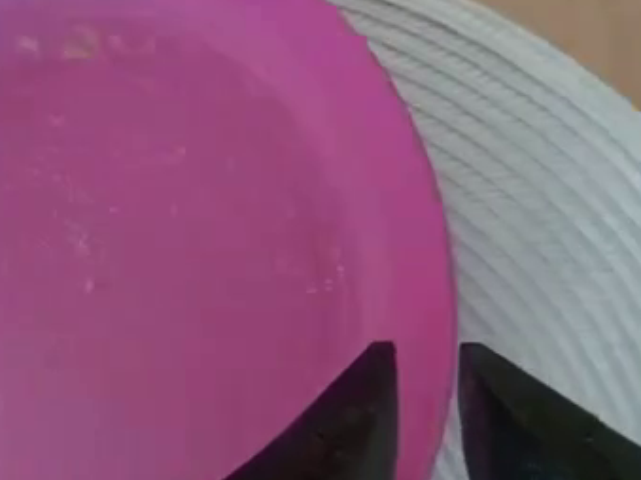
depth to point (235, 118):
15.2 cm
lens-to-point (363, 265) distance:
14.5 cm
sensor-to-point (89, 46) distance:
15.8 cm
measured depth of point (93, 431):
16.1 cm
